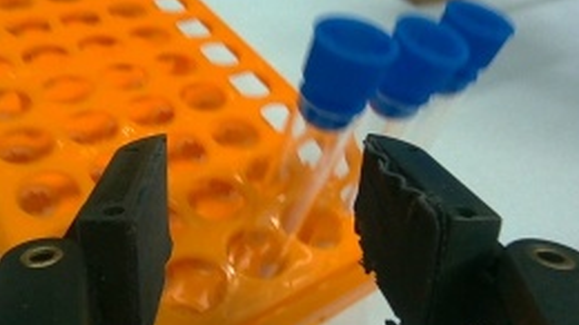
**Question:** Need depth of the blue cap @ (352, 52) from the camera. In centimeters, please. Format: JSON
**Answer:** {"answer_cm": 8.9}

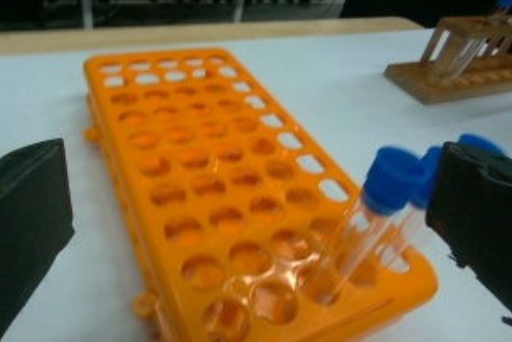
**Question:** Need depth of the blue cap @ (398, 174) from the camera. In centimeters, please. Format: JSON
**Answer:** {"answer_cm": 10.9}

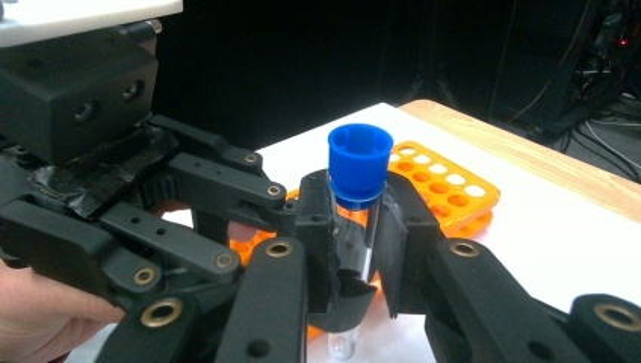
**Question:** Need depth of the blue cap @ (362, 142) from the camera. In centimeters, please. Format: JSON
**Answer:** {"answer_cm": 7.3}

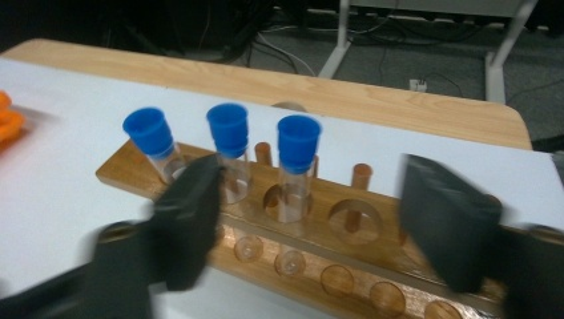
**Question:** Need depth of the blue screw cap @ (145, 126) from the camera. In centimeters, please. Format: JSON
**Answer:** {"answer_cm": 11.9}

